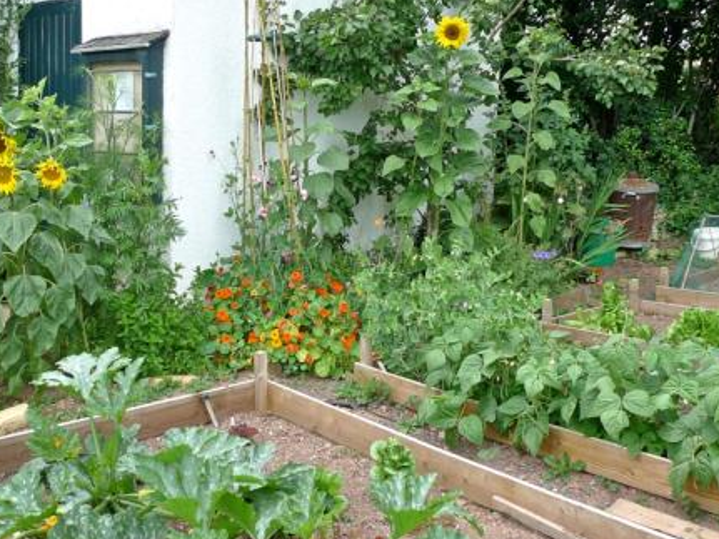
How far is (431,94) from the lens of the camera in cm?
519

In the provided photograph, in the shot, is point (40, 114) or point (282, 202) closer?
point (40, 114)

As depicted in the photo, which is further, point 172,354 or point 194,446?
point 172,354

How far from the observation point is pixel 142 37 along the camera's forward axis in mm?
4775

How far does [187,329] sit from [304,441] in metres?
1.19

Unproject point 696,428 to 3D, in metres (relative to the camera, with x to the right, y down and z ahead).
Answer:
(1.15, 0.54, 2.76)

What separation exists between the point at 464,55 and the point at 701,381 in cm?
299

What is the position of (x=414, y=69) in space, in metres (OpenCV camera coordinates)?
(0.39, -1.43, 5.51)

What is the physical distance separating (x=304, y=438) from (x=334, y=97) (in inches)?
104

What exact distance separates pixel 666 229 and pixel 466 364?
6.20 meters

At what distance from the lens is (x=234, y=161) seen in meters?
5.21

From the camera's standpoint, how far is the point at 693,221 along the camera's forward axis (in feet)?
27.1

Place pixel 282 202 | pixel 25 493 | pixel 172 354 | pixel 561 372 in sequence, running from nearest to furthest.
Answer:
pixel 25 493, pixel 561 372, pixel 172 354, pixel 282 202

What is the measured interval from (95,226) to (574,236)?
4058mm

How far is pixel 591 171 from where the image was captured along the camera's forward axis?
637 cm

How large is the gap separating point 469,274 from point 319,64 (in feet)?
7.14

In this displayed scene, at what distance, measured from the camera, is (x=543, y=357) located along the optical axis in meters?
3.14

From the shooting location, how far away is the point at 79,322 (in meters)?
3.76

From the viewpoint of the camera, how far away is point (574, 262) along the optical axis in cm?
595

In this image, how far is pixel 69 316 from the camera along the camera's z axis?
3503 mm

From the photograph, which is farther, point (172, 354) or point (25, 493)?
point (172, 354)

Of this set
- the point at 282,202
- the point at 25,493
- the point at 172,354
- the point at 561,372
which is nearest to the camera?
the point at 25,493

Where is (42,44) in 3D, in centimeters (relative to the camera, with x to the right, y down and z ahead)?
(-235, -166, 552)
